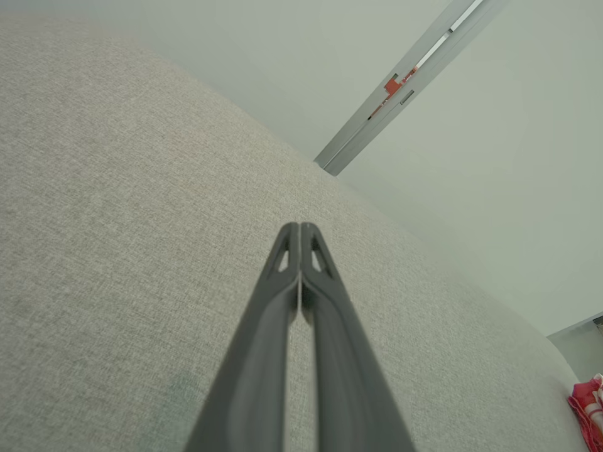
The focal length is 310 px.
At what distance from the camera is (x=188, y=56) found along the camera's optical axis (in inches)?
24.85

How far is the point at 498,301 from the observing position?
568 millimetres

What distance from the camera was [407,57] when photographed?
604mm

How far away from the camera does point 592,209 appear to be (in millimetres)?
759

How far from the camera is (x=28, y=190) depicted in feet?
0.534

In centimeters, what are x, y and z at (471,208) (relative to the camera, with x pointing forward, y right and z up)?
(79.2, 43.3, 4.6)

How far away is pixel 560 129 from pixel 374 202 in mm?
425

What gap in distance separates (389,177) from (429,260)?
13.62 inches

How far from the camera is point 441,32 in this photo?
1.878ft

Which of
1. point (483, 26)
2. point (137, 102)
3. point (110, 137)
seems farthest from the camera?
point (483, 26)

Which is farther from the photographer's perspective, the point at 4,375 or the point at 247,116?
the point at 247,116

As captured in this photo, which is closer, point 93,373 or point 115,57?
point 93,373

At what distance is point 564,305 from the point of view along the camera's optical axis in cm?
96.3

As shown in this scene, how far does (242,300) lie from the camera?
205mm

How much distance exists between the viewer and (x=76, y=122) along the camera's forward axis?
0.211m

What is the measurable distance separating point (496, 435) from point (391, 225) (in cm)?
26.8

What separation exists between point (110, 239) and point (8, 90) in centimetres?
13.9

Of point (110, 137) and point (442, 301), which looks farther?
point (442, 301)

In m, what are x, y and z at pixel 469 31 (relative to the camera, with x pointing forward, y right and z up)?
(0.566, 0.317, 0.368)

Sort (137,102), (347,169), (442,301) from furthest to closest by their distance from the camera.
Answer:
(347,169) > (442,301) > (137,102)

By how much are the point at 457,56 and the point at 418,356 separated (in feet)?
1.914

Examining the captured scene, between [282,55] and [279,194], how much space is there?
44.6 centimetres

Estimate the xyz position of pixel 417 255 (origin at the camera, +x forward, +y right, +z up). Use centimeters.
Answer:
(44.5, 16.5, -4.2)
